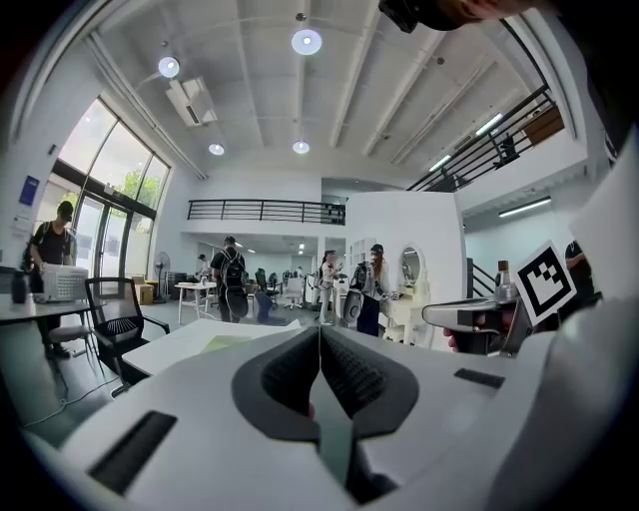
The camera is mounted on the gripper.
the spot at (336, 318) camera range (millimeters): 3999
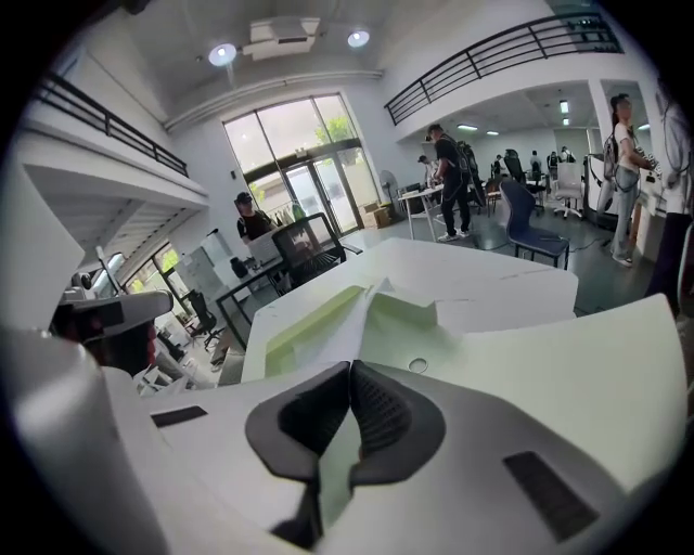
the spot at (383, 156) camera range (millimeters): 4841
